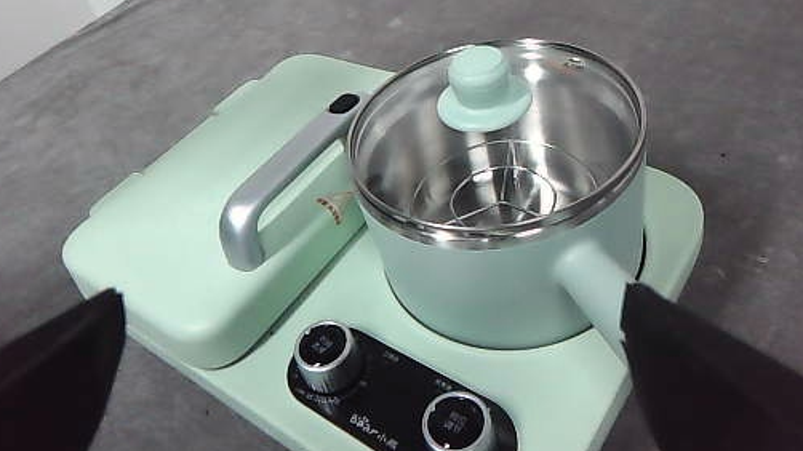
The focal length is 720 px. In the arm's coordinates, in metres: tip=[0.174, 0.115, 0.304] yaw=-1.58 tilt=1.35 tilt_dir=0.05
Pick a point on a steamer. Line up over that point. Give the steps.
Steamer: at (506, 203)
Going straight down, the gripper lands: below the picture
Error right in the picture ≈ 0.030 m
Error up in the picture ≈ 0.222 m
Picture right, in the arm's axes = (cos(yaw), sin(yaw)) = (cos(-1.58), sin(-1.58)) = (-0.009, -1.000)
Picture up, in the arm's axes = (-sin(yaw), cos(yaw)) = (1.000, -0.009)
Move = error right × picture right + error up × picture up = 0.030 × (-0.009, -1.000) + 0.222 × (1.000, -0.009) = (0.222, -0.032) m
New position = tip + move = (0.174, 0.115) + (0.222, -0.032) = (0.396, 0.083) m
Distance to move = √(0.222² + (-0.032)²) = 0.224 m
Lined up before moving (within 0.02 m)? 0.224 ≥ 0.02, so no
